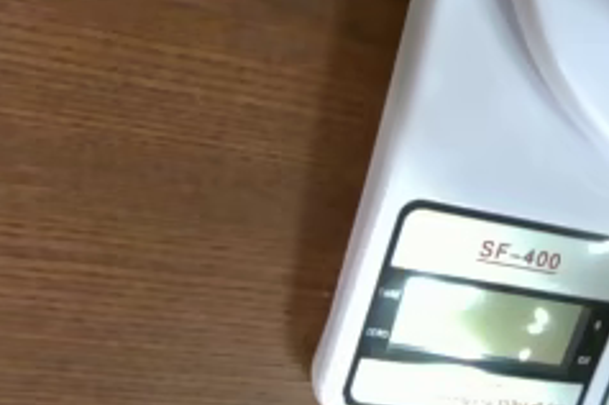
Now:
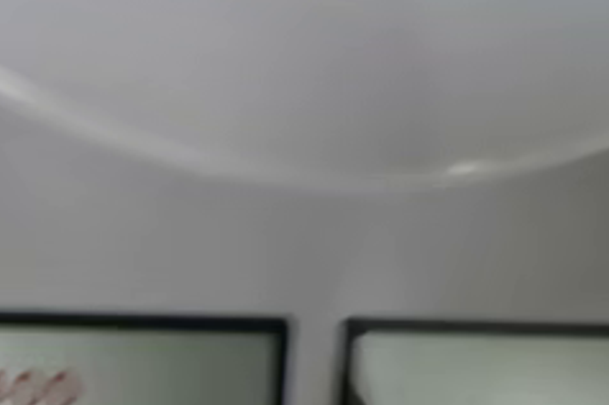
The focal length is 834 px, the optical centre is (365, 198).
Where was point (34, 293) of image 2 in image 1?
[558, 218]
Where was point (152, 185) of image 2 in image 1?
out of view
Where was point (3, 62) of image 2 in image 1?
out of view
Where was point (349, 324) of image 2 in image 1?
out of view
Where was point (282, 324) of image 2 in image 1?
out of view
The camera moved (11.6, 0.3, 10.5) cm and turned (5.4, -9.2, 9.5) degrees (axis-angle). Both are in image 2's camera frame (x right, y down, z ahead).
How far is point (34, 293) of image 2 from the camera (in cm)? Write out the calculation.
Same point in image 1: (558, 218)
Lens distortion: small
Corrected for the turn = (558, 218) rotated by (-5.4, 9.2, -9.5) degrees = (714, 254)
Parallax in x = 714 - 34 = 680 px
Pixels from centre = 714 - 365 = 349 px
Depth = (focal length × move right - pixels from centre × move ahead) / parallax = (834 × 11.6 - 349 × 10.5) / 680 = (9674.4 - 3664.5) / 680 = 6009.9 / 680 = 8.8 cm
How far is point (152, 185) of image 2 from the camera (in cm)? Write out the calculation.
Same point in image 1: out of view, so can't triangulate
Estimated depth ≈ 8.8 cm
